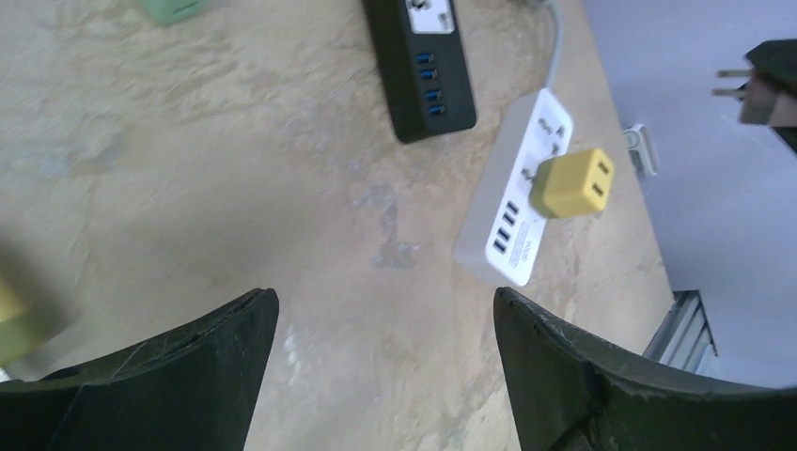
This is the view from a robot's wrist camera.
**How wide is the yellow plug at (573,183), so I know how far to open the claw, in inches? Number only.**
2.1

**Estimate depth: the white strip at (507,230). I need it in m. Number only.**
0.275

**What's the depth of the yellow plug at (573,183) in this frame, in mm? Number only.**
264

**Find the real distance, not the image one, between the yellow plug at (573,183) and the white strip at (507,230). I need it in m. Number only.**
0.052

